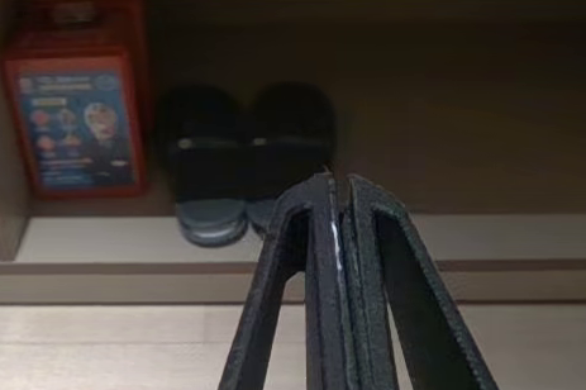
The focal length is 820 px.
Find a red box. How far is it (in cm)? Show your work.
Position in the image: (68, 63)
Opposite edges: (66, 26), (86, 196)
Size in pixels = sqrt((86 - 66)^2 + (196 - 26)^2) = 171 px
Actual size: about 19.8 cm
Distance = focal length * actual size / size in pixels = 820 * 19.8 / 171 = 94.9 cm
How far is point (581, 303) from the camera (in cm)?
96.3
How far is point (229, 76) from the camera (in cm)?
116.9
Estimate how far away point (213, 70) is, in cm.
118.0
